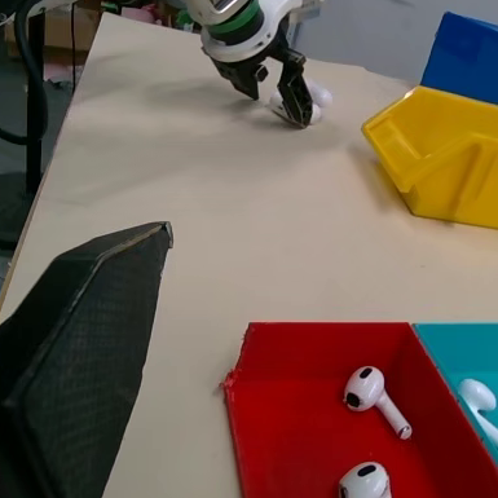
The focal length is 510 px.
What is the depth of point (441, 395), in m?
0.21
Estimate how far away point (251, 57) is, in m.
0.46
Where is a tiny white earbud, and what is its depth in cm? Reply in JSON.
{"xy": [365, 485], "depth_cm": 18.7}
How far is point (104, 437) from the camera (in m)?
0.07
